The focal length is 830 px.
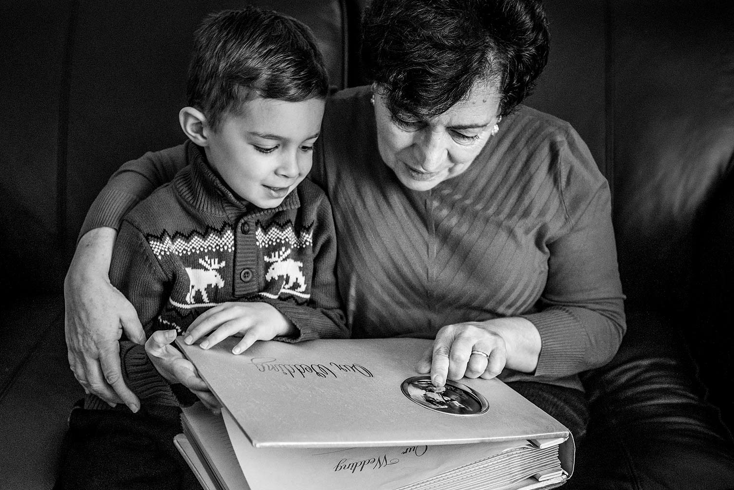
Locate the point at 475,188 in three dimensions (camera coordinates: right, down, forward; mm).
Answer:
(166, -86, 1290)

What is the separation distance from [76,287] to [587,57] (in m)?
1.02

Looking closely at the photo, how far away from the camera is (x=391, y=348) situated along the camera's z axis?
113 centimetres

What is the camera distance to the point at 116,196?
1289mm

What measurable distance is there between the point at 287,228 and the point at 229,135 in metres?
0.18

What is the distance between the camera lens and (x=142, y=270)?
1196 mm

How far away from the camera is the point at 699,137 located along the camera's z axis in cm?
159

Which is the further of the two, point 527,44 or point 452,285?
point 452,285

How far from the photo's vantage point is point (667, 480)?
1167 millimetres

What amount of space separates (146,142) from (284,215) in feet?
1.55

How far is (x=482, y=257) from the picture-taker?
50.5 inches

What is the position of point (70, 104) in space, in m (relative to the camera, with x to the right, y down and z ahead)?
(-0.58, -0.27, 1.61)

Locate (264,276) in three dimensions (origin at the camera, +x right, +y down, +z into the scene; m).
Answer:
(-0.16, 0.05, 1.26)

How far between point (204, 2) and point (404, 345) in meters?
0.86

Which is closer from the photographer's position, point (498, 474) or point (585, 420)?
point (498, 474)

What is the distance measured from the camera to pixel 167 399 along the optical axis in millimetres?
1169

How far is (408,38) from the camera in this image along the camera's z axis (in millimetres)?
1036

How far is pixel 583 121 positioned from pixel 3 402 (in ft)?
3.75

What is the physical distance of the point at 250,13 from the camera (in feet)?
3.90

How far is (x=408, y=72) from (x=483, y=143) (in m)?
0.18

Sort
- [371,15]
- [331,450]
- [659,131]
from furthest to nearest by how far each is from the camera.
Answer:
[659,131] > [371,15] > [331,450]

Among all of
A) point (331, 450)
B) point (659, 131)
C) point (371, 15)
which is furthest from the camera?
point (659, 131)

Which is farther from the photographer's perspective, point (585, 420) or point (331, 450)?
point (585, 420)
